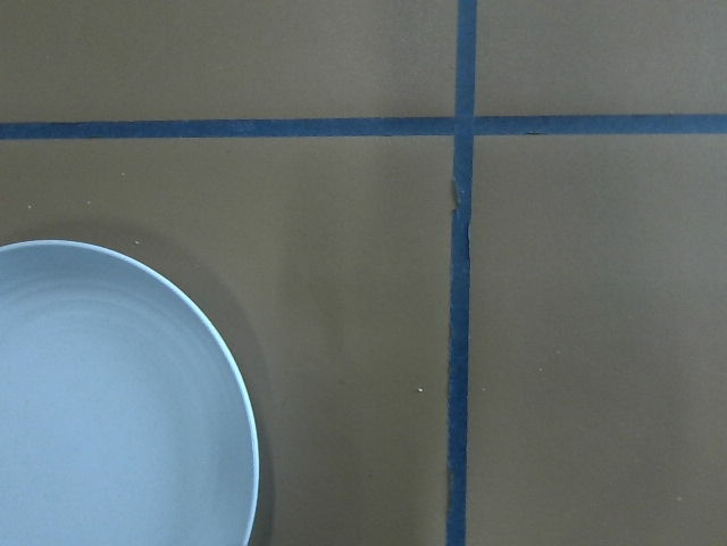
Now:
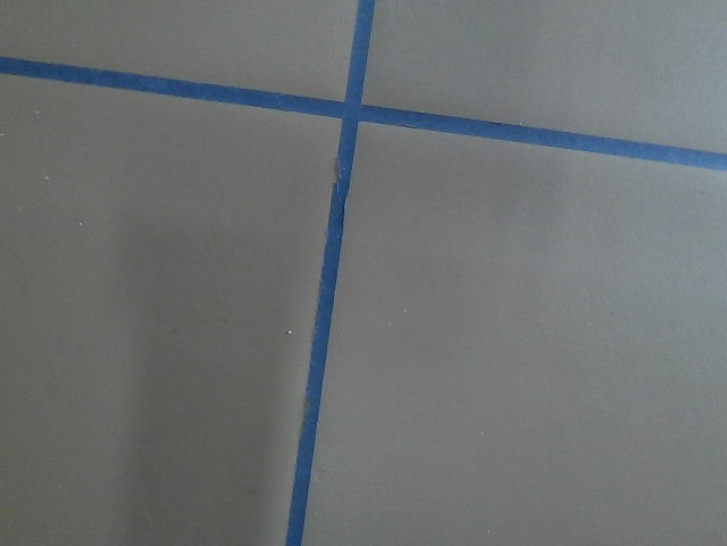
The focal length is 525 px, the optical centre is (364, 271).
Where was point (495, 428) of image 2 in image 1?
[695, 490]
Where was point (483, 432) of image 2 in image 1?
[679, 497]
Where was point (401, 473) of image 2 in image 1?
out of view
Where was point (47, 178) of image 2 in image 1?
[138, 243]
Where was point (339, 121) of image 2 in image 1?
[451, 138]
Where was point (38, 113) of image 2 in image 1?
[125, 176]
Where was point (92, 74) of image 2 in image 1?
[177, 127]
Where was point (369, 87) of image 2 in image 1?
[480, 95]
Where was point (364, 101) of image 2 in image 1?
[476, 113]
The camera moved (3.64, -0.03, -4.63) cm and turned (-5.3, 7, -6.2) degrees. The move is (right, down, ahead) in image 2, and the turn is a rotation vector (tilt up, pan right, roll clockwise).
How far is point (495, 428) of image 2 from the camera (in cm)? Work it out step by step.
Match in image 1: (695, 490)
Lens distortion: small
Corrected for the turn = (695, 490) rotated by (5.3, -7, 6.2) degrees = (582, 451)
Shift in x = 582 - 495 = 87 px
Pixels from centre = 582 - 364 = 218 px
Depth = (focal length * move right - pixels from centre * move ahead) / shift = (525 * 3.64 - 218 * (-4.63)) / 87 = (1911 - (-1009.34)) / 87 = 2920.34 / 87 = 33.6 cm
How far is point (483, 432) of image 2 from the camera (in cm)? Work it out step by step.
Match in image 1: (679, 497)
Lens distortion: small
Corrected for the turn = (679, 497) rotated by (5.3, -7, 6.2) degrees = (568, 456)
Shift in x = 568 - 483 = 85 px
Pixels from centre = 568 - 364 = 204 px
Depth = (focal length * move right - pixels from centre * move ahead) / shift = (525 * 3.64 - 204 * (-4.63)) / 85 = (1911 - (-944.52)) / 85 = 2855.52 / 85 = 33.6 cm
